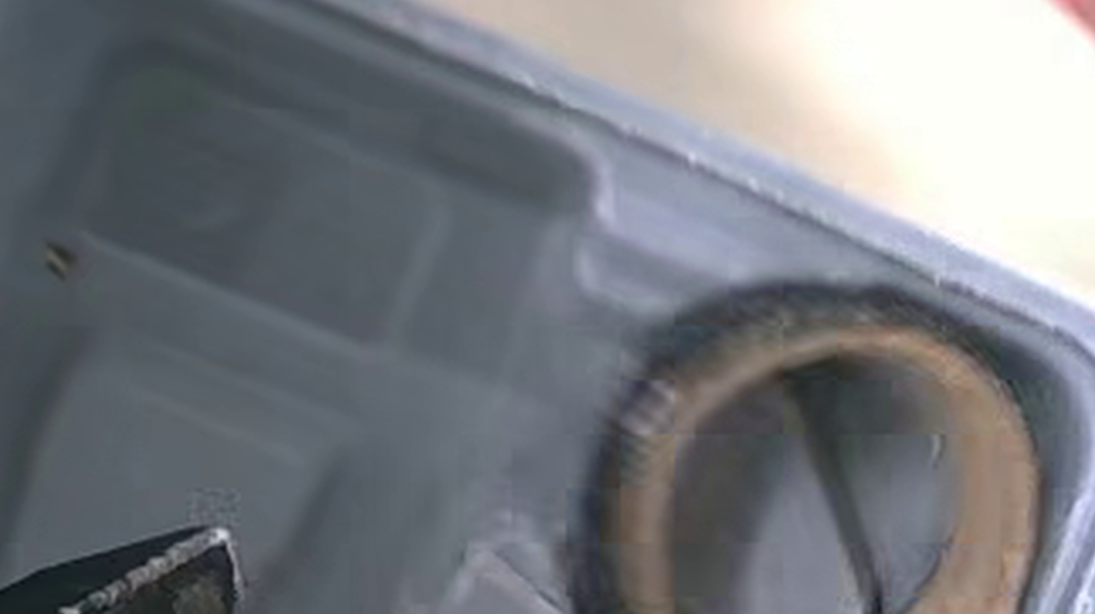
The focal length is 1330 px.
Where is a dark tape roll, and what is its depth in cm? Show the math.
Location: (737, 344)
Opposite edges: (591, 508), (1035, 535)
Size in the image = sqrt((1035 - 591)^2 + (535 - 508)^2) = 445 px
True size: about 4.1 cm
Distance = focal length * true size / size in the image = 1330 * 4.1 / 445 = 12.3 cm
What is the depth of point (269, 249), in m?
0.119
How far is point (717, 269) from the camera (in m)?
0.119
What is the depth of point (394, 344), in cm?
12.2
